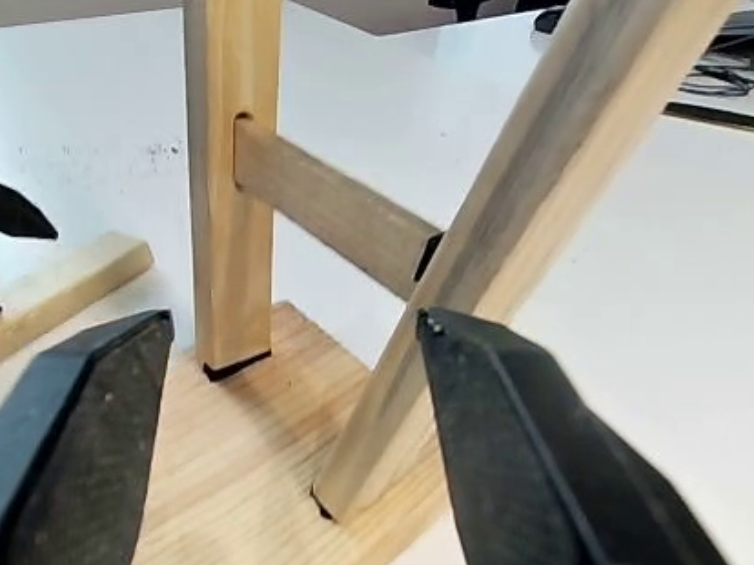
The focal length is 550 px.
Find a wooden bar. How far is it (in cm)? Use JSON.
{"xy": [357, 223], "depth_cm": 18.0}
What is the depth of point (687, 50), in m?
0.105
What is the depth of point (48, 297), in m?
0.311
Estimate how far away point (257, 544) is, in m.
0.206
